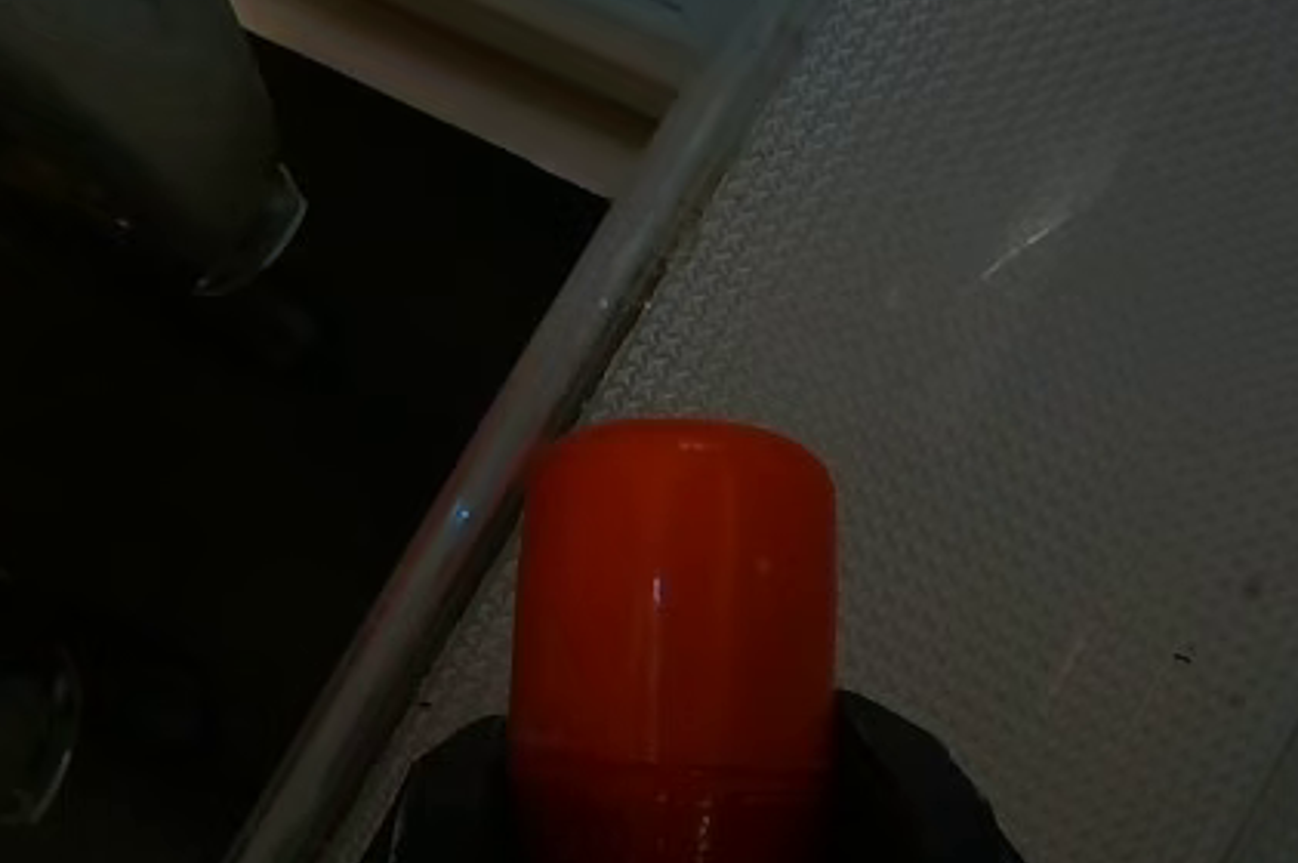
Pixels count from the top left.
The real width of the small red-orange cap is roughly 24 millimetres.
As far as I can tell, the small red-orange cap is 90 millimetres from the camera.
